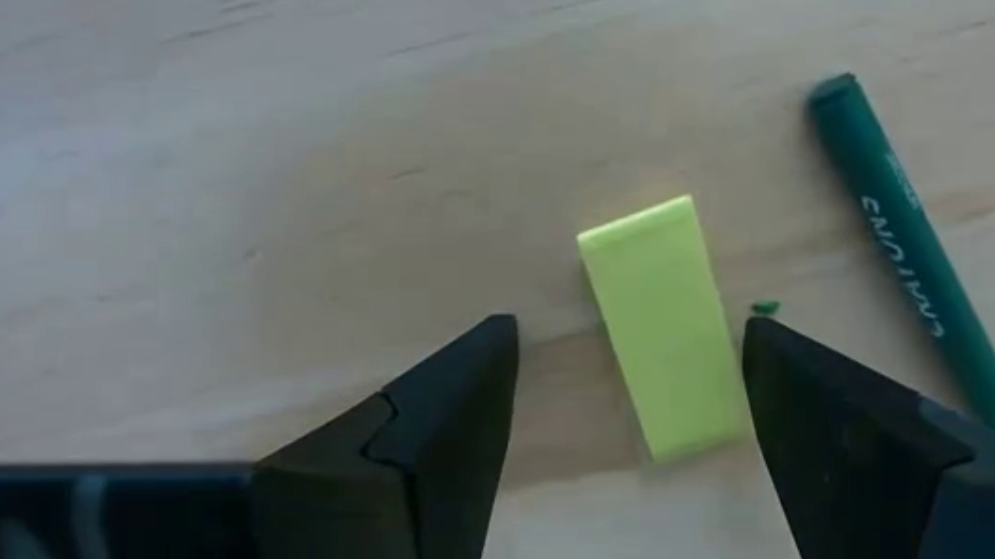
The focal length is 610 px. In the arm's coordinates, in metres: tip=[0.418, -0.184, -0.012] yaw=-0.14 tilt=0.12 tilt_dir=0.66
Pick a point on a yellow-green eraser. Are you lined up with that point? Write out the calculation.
Yellow-green eraser: pixel (668, 330)
Where the gripper would land: (640, 348)
Error right in the picture ≈ 0.004 m
Error up in the picture ≈ 0.007 m
Picture right, in the arm's axes = (cos(yaw), sin(yaw)) = (cos(-0.14), sin(-0.14)) = (0.990, -0.140)
Picture up, in the arm's axes = (-sin(yaw), cos(yaw)) = (0.140, 0.990)
Move = error right × picture right + error up × picture up = 0.004 × (0.990, -0.140) + 0.007 × (0.140, 0.990) = (0.005, 0.006) m
Target = tip + move = (0.418, -0.184) + (0.005, 0.006) = (0.423, -0.178) m
Distance to move = √(0.005² + 0.006²) = 0.008 m
Lined up (within 0.02 m)? 0.008 < 0.02, so yes
